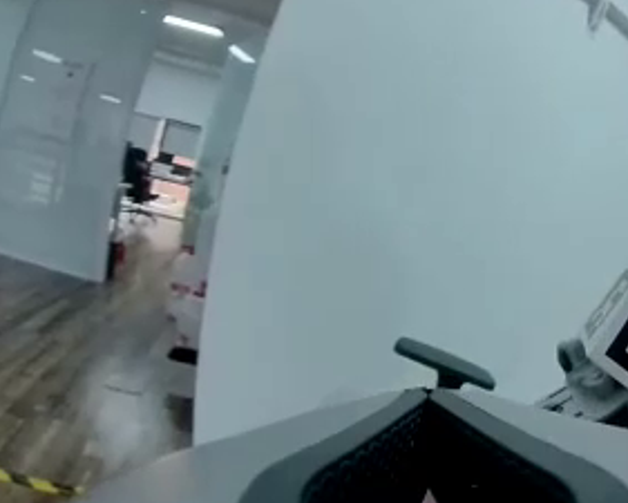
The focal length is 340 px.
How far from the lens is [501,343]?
1.03 metres

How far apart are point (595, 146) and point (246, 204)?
1.21 meters

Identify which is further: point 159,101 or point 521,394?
point 159,101

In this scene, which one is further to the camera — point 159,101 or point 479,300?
point 159,101

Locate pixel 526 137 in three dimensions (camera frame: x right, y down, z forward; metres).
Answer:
(0.656, -0.366, 0.888)

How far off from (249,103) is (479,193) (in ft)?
2.26

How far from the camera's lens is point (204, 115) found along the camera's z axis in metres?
2.95

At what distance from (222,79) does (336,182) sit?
7.832 ft

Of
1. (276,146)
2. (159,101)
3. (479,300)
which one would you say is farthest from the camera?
(159,101)

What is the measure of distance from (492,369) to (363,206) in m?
0.74

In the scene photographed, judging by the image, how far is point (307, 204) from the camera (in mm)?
877

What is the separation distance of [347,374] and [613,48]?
61.73 inches

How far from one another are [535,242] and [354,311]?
25.56 inches

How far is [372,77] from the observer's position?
2.688ft

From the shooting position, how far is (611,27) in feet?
2.66

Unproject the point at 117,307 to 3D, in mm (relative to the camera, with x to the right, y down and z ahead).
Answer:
(-1425, 404, 2451)

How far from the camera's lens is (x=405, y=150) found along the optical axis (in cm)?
86.9

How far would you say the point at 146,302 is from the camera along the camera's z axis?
2.65 meters

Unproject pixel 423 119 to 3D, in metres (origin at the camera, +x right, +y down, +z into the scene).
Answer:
(0.287, -0.366, 0.854)

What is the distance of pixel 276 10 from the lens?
2366 mm

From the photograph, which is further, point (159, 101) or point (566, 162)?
point (159, 101)

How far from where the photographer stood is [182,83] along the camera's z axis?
112.82 inches

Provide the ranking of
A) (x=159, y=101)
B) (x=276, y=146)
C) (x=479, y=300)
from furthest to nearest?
(x=159, y=101) → (x=479, y=300) → (x=276, y=146)
